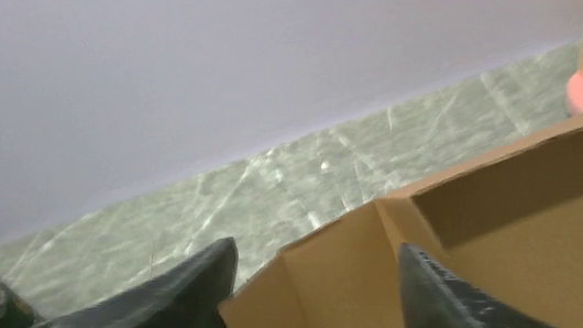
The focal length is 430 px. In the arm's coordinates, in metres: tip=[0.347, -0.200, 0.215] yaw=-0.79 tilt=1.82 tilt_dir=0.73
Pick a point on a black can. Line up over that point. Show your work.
Black can: pixel (8, 313)
Going straight down, the gripper lands: below the picture
Error right in the picture: about -0.302 m
Error up in the picture: about 0.122 m
Picture right, in the arm's axes = (cos(yaw), sin(yaw)) = (cos(-0.79), sin(-0.79)) = (0.704, -0.710)
Picture up, in the arm's axes = (-sin(yaw), cos(yaw)) = (0.710, 0.704)
Move = error right * picture right + error up * picture up = -0.302 * (0.704, -0.710) + 0.122 * (0.710, 0.704) = (-0.126, 0.300) m
Target = tip + move = (0.347, -0.200) + (-0.126, 0.300) = (0.221, 0.100) m
Distance to move = sqrt((-0.126)^2 + 0.300^2) = 0.325 m
Lined up to begin with (within 0.02 m)? 0.325 >= 0.02, so no
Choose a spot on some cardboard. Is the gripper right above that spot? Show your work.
Cardboard: pixel (562, 222)
Going straight down, the gripper lands: below the picture
Error right in the picture: about 0.112 m
Error up in the picture: about 0.061 m
Picture right, in the arm's axes = (cos(yaw), sin(yaw)) = (cos(-0.79), sin(-0.79)) = (0.704, -0.710)
Picture up, in the arm's axes = (-sin(yaw), cos(yaw)) = (0.710, 0.704)
Move = error right * picture right + error up * picture up = 0.112 * (0.704, -0.710) + 0.061 * (0.710, 0.704) = (0.122, -0.037) m
Target = tip + move = (0.347, -0.200) + (0.122, -0.037) = (0.469, -0.237) m
Distance to move = sqrt(0.122^2 + (-0.037)^2) = 0.127 m
Lined up (within 0.02 m)? 0.127 >= 0.02, so no
